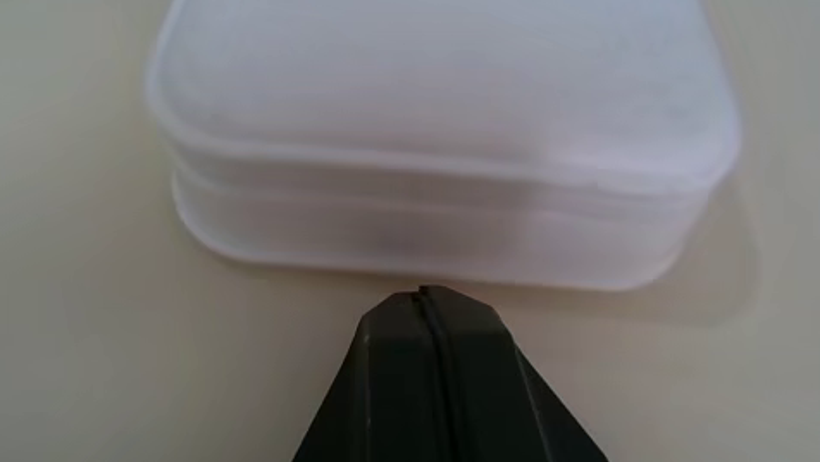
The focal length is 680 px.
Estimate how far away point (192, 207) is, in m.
0.098
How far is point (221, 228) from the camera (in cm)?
9.7
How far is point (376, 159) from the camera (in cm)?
8.3
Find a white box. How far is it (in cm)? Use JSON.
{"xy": [414, 74], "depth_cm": 8.8}
